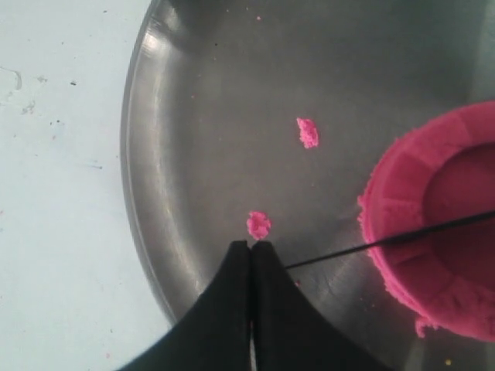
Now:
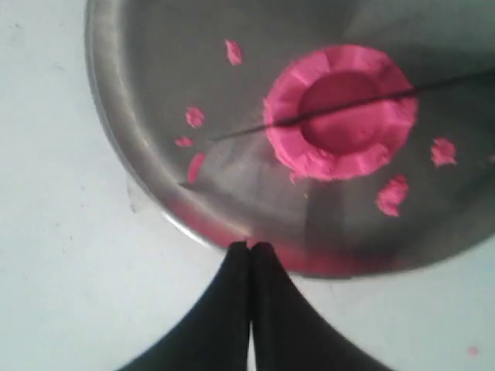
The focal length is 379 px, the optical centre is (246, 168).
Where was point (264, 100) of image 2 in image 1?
[360, 199]
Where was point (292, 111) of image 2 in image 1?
[413, 213]
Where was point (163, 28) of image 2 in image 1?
[218, 113]
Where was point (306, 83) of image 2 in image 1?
[432, 165]
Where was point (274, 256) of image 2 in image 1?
on the gripper
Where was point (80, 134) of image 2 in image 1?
[114, 250]
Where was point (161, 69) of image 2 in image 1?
[214, 162]
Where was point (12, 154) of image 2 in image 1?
[36, 276]
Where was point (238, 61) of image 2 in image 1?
[314, 144]
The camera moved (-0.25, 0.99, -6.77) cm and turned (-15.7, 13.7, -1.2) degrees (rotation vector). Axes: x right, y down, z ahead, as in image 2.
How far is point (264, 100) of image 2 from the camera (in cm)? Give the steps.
Same point in image 1: (360, 199)
Lens distortion: small
With the camera's turn undone = (360, 199) rotated by (15.7, -13.7, 1.2) degrees = (267, 96)
Parallax in y = 96 − 100 = -4 px, too small to triangulate
Estimated depth ≈ 21.6 cm
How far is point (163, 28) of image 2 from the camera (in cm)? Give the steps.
Same point in image 1: (218, 113)
Lens distortion: small
With the camera's turn undone = (218, 113) rotated by (15.7, -13.7, 1.2) degrees = (119, -9)
Parallax in x = 119 − 163 = -44 px
Pixels from centre = 119 − 246 = -127 px
Depth = (focal length × move right − pixels from centre × move ahead) / parallax = (379 × (-0.25) − (-127) × (-6.77)) / (-44) = (-94.75 − 859.79) / (-44) = -954.54 / (-44) = 21.7 cm
